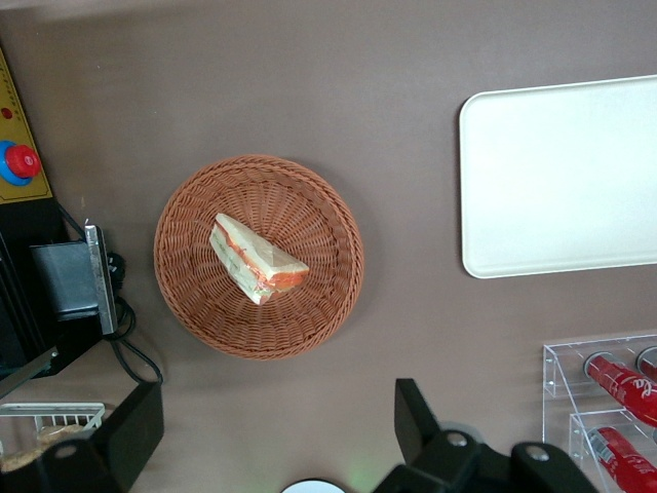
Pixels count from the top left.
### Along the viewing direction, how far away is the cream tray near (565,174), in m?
0.568 meters

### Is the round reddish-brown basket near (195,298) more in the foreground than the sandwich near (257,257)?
no

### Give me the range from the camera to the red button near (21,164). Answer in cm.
50.9 centimeters

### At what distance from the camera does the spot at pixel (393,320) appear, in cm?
63.0 centimeters

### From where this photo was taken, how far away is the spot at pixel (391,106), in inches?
21.8 inches

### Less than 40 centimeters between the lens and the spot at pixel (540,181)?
no

